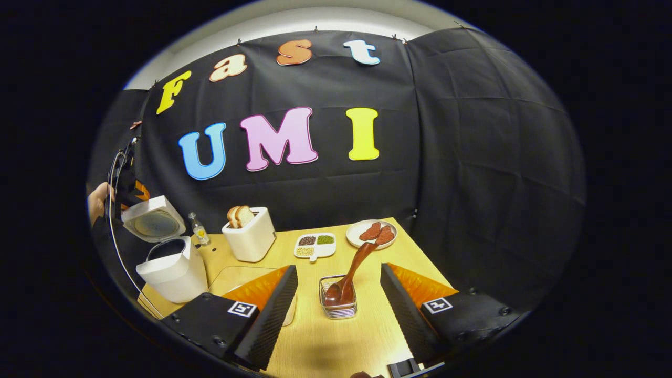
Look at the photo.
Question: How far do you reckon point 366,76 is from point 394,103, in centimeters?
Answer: 24.0 centimeters or so.

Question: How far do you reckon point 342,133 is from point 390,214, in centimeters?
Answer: 58.7 centimeters or so.

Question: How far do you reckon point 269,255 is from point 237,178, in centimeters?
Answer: 46.3 centimeters or so.

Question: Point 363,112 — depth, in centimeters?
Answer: Around 76.9 centimeters.

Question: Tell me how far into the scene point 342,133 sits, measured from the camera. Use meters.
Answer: About 0.780 meters from the camera.

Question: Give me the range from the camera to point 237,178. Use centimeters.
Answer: The depth is 73.9 centimeters.

